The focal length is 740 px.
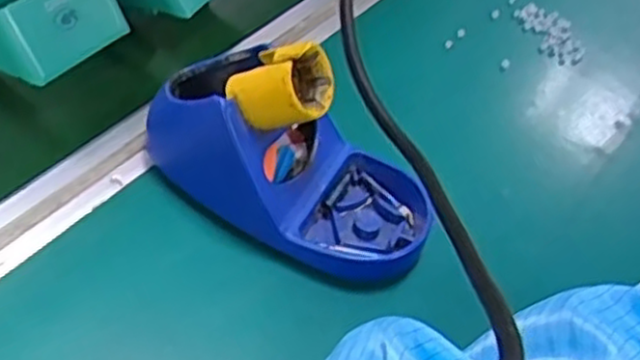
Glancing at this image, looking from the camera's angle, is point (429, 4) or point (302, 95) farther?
point (429, 4)

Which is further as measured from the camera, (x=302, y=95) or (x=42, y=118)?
(x=42, y=118)

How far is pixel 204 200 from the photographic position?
385 mm

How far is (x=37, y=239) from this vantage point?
36.3 cm

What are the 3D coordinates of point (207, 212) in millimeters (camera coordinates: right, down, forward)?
(-59, 17, 386)

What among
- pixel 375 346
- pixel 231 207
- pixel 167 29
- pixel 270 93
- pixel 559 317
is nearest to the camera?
pixel 375 346

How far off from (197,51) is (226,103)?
15.5 centimetres

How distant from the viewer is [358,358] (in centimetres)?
25.0

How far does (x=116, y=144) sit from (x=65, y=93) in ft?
0.181

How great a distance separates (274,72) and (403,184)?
0.109 metres

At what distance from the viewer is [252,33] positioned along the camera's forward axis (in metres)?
0.507

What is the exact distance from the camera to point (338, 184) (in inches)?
16.02

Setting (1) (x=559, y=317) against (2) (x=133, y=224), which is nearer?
(1) (x=559, y=317)

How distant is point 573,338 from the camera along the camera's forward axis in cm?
28.2

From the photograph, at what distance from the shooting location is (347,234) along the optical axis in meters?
0.393

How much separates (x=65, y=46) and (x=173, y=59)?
75 mm

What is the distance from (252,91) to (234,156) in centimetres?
3.4

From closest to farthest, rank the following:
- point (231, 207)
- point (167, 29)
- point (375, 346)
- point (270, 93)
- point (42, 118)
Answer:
point (375, 346) < point (270, 93) < point (231, 207) < point (42, 118) < point (167, 29)

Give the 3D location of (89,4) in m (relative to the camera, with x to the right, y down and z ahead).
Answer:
(-0.136, -0.104, 0.436)

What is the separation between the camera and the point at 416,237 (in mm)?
391

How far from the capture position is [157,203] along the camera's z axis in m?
0.391

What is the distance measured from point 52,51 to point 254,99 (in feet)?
0.476

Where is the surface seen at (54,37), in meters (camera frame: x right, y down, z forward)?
(-0.152, -0.082, 0.419)
